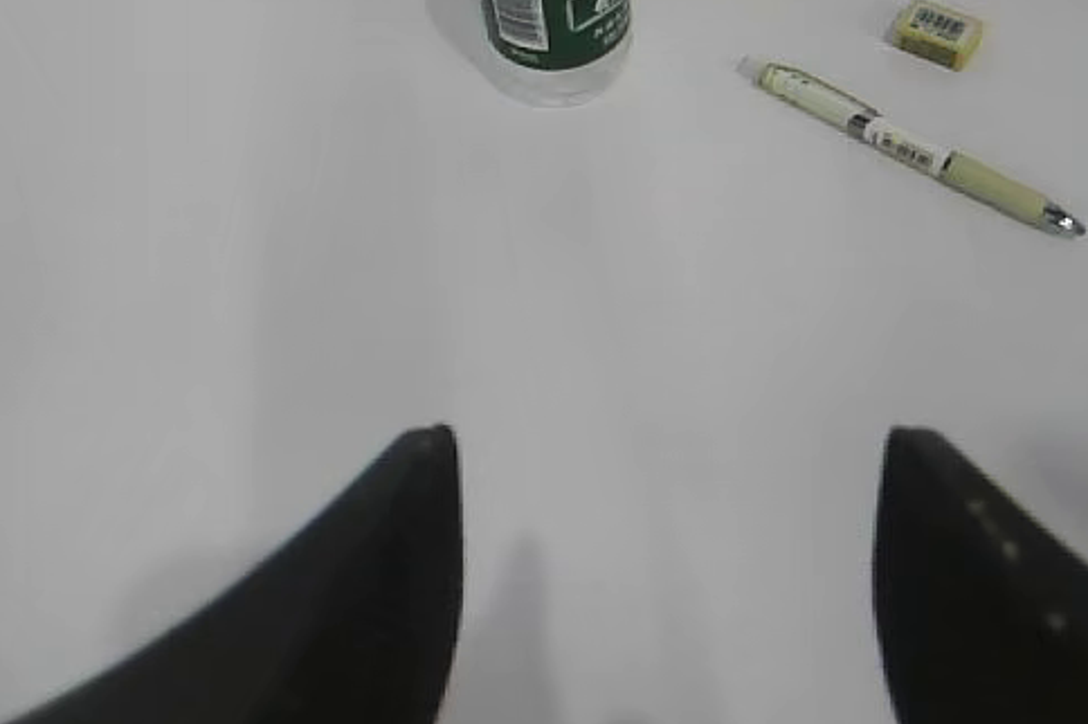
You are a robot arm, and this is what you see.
**Question:** Is the yellow eraser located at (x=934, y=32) less than 0.01m in width? Answer in JSON.
**Answer:** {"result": false}

**Question:** Please state how far the pen located at (x=783, y=82) has to travel left/right, up/down and forward/back, in directions relative to the camera, to get to the yellow eraser located at (x=934, y=32). (in meters) Positive means right and up and forward. Answer in JSON.
**Answer:** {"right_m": 0.063, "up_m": 0.021, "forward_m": 0.007}

